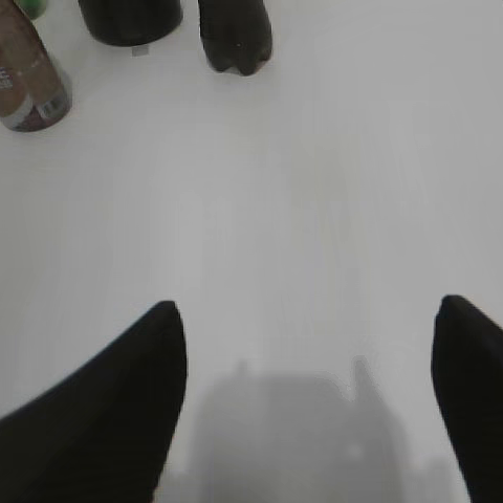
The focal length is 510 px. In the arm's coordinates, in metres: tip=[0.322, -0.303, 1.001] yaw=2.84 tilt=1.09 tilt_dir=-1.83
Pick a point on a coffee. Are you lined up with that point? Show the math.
Coffee: pixel (20, 68)
Where the gripper would land if lowered vertically: (337, 488)
Offset right in the image ≈ -0.196 m
Offset up in the image ≈ 0.246 m
Image right, in the arm's axes = (cos(yaw), sin(yaw)) = (cos(2.84), sin(2.84)) = (-0.955, 0.297)
Image up, in the arm's axes = (-sin(yaw), cos(yaw)) = (-0.297, -0.955)
Move = offset right · image right + offset up · image up = -0.196 · (-0.955, 0.297) + 0.246 · (-0.297, -0.955) = (0.114, -0.293) m
New position = tip + move = (0.322, -0.303) + (0.114, -0.293) = (0.436, -0.596) m
Distance to move = √(0.114² + (-0.293)²) = 0.314 m
Lined up (within 0.02 m)? 0.314 ≥ 0.02, so no
